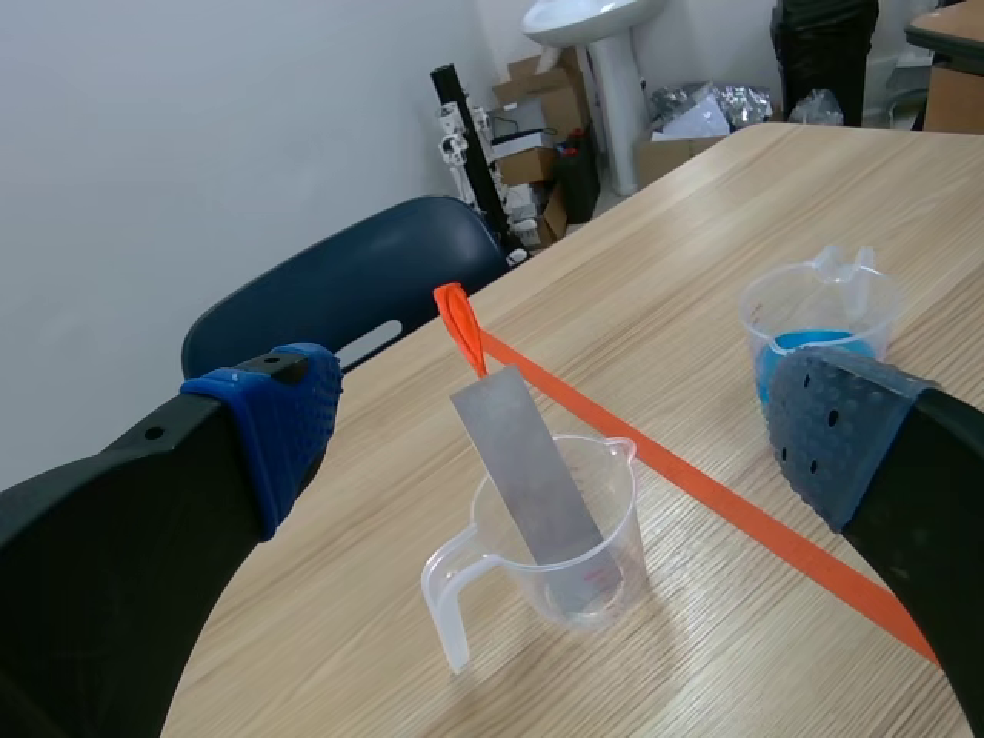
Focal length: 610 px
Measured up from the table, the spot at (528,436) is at 4in.
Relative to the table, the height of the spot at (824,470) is 10in.
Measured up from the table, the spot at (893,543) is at 10in.
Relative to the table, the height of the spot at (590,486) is 2in.
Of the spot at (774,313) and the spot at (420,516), the spot at (774,313) is higher.
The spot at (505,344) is 0in above the table.
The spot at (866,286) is 3in above the table.
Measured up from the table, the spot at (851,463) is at 10in.
